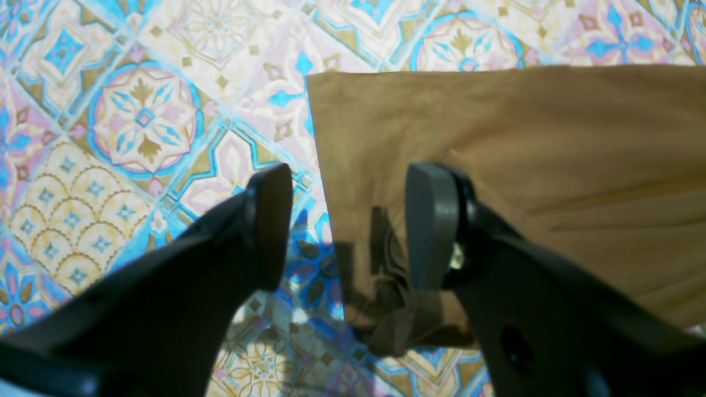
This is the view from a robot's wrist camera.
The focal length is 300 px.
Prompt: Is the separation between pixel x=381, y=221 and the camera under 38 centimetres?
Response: yes

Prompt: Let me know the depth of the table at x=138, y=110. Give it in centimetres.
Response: The table at x=138, y=110 sits about 22.6 centimetres away.

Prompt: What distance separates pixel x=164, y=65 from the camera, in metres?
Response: Roughly 0.228 metres from the viewpoint.

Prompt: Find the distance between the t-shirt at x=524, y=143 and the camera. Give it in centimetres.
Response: Around 21.8 centimetres.

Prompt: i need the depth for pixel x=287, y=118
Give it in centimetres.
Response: Roughly 22.5 centimetres.

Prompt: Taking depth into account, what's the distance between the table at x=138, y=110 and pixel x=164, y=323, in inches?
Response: Around 9.0 inches, point to point.

